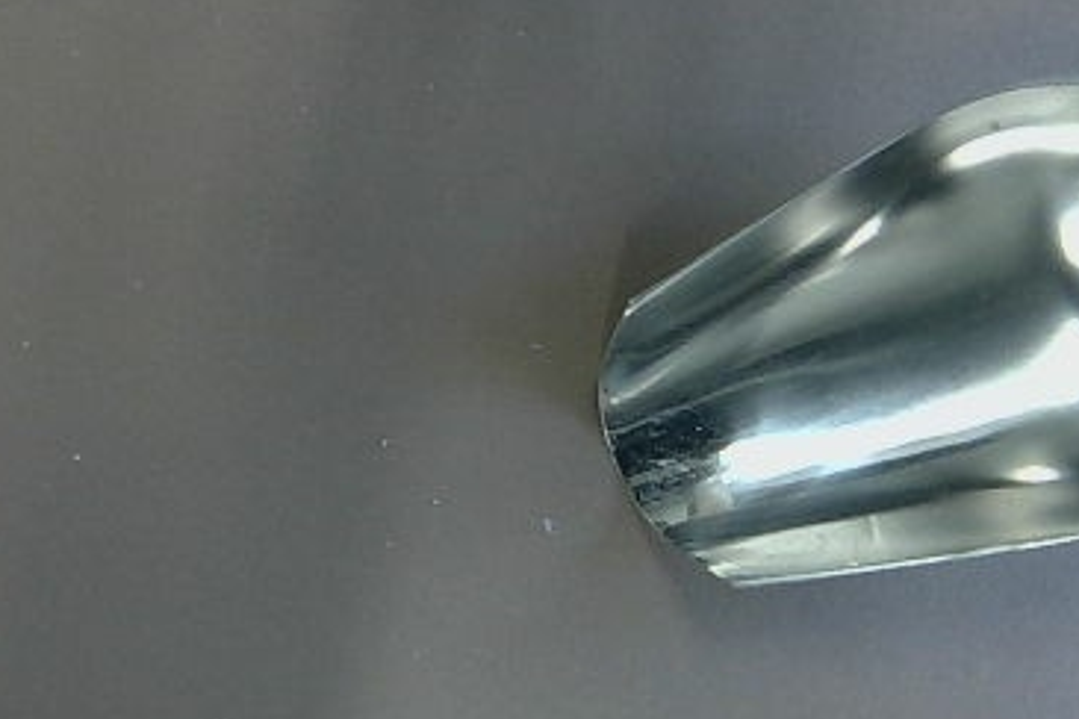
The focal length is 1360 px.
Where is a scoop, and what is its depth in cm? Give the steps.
Position in the image: (962, 337)
Endpoints: (938, 115), (1002, 552)
Apparent size = √((1002 - 938)² + (552 - 115)²) = 442 px
Real size ≈ 9.8 cm
Depth = focal length · real size / apparent size = 1360 · 9.8 / 442 = 30.2 cm
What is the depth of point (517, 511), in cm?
32.7
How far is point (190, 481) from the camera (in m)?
0.330
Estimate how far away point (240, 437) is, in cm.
33.0
